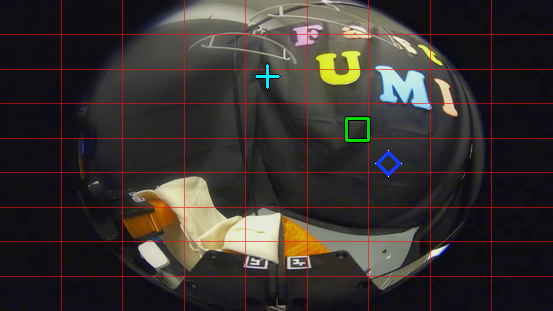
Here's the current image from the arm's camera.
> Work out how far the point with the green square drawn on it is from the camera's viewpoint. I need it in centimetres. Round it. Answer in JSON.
{"answer_cm": 66}
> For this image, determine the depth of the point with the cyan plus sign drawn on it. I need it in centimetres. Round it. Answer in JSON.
{"answer_cm": 86}
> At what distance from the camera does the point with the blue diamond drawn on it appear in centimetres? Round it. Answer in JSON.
{"answer_cm": 60}
